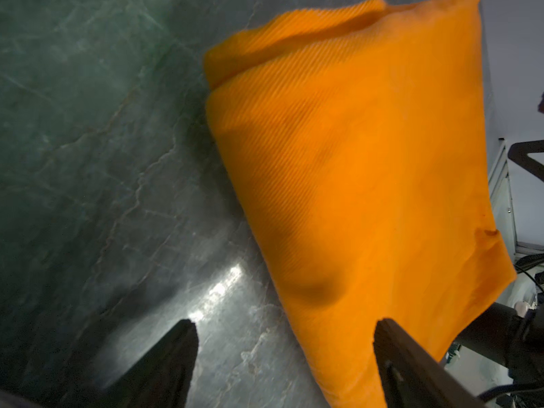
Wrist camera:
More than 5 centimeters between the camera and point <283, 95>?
Yep.
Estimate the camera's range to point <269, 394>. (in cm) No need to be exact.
15 centimeters.
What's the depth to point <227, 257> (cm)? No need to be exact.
12 centimeters.
